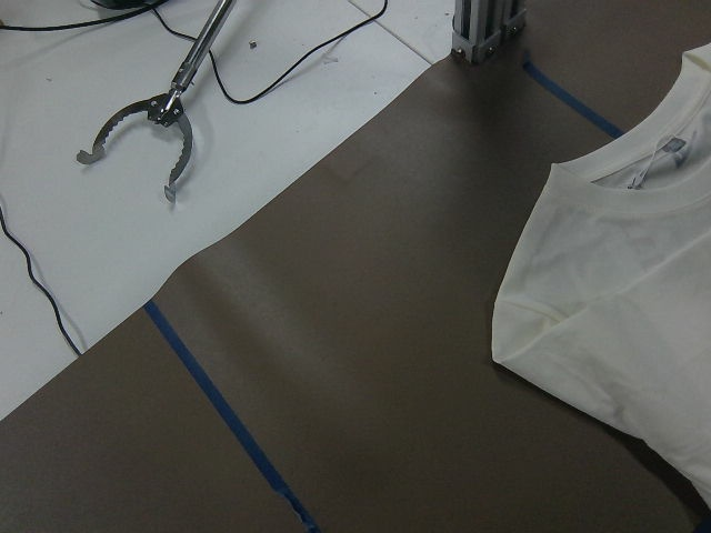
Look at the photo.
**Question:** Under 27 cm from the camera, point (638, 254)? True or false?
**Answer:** false

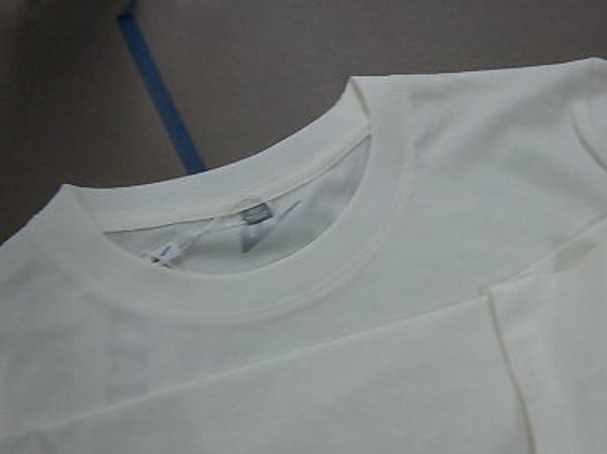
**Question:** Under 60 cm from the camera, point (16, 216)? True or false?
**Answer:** true

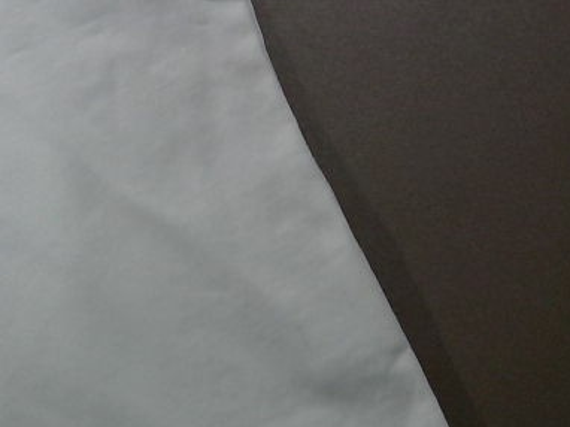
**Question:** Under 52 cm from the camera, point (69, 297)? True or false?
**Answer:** true

